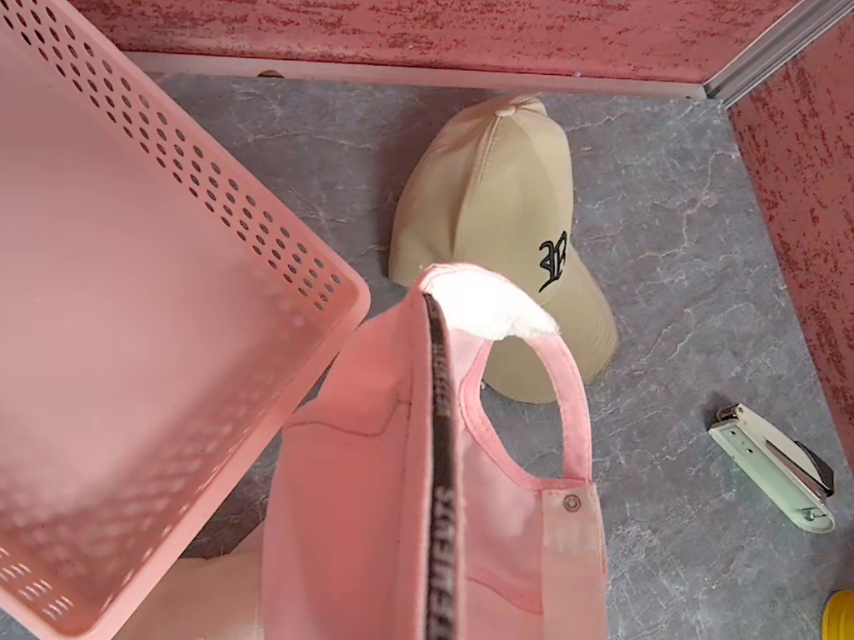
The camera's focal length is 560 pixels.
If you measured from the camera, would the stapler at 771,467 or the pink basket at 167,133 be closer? pink basket
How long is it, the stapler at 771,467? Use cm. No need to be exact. 15
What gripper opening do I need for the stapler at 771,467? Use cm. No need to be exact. 6
